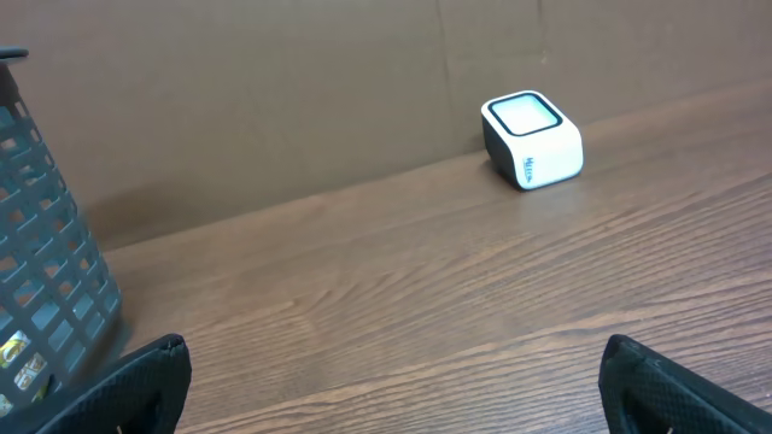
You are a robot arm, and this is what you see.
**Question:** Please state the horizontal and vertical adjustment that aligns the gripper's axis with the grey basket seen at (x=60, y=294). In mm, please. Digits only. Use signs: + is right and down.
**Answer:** -270, 125

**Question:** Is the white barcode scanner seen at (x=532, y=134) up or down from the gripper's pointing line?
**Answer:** down

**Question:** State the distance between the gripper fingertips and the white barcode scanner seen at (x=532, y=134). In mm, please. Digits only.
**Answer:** 442

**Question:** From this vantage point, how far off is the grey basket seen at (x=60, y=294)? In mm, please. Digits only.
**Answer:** 320

